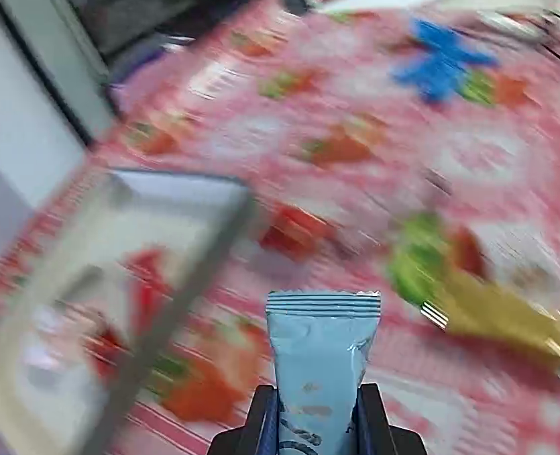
depth reading for point (146, 299) = 32cm
depth reading for the gold snack pack located at (514, 325) = 19cm
depth reading for the light blue snack pack located at (318, 436) = 10cm
depth reading for point (337, 54) = 53cm
depth reading for point (276, 31) = 65cm
depth reading for point (39, 360) = 30cm
camera depth of point (231, 74) = 58cm
camera depth of point (149, 84) = 121cm
